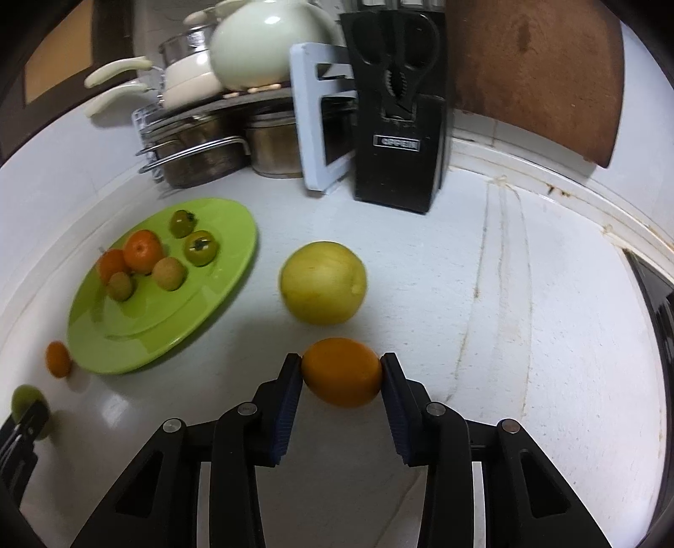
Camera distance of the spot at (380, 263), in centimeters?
19.9cm
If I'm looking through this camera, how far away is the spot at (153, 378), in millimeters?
136mm
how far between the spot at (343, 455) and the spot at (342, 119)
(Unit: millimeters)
340mm
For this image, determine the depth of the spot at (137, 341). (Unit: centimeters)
14.2cm
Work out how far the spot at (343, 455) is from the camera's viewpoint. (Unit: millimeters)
109mm
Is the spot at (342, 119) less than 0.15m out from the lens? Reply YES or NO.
NO
